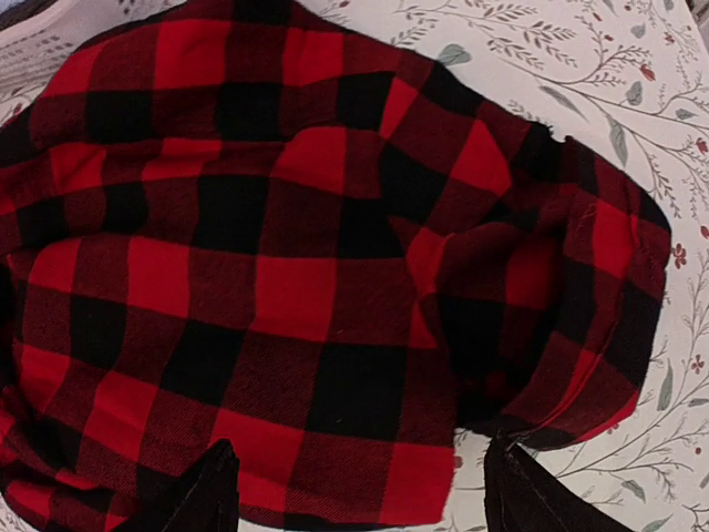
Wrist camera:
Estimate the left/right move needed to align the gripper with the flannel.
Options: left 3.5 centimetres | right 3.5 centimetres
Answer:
left 3.5 centimetres
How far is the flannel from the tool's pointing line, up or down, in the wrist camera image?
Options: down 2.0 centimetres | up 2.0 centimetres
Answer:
up 2.0 centimetres
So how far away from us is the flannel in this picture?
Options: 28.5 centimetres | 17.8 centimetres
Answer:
17.8 centimetres
